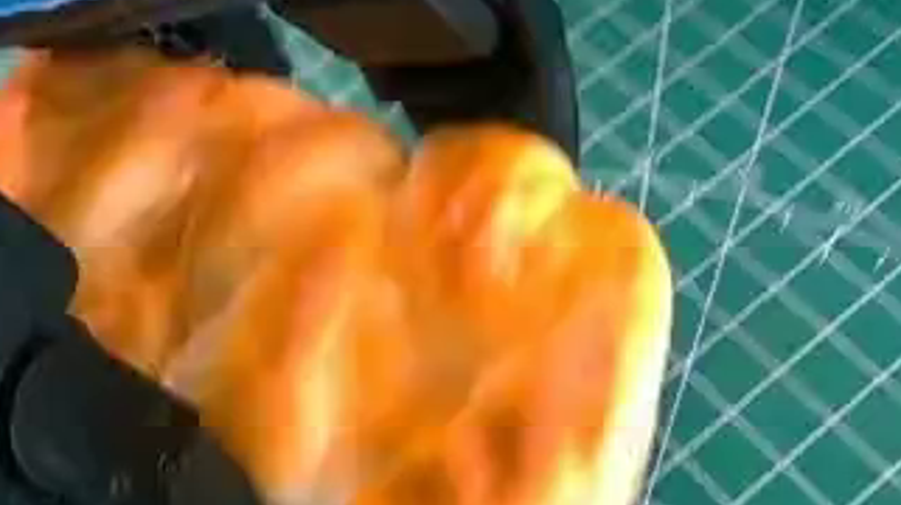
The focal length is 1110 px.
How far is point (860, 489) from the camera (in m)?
0.148
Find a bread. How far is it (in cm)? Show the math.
Pixel: (422, 338)
Edge pixels: (267, 504), (350, 114)
Size in the image = sqrt((350 - 267)^2 + (504 - 114)^2) = 399 px
Actual size: about 4.6 cm
Depth = focal length * actual size / size in the image = 1110 * 4.6 / 399 = 12.8 cm
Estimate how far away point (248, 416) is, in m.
0.124
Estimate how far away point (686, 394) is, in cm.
16.0
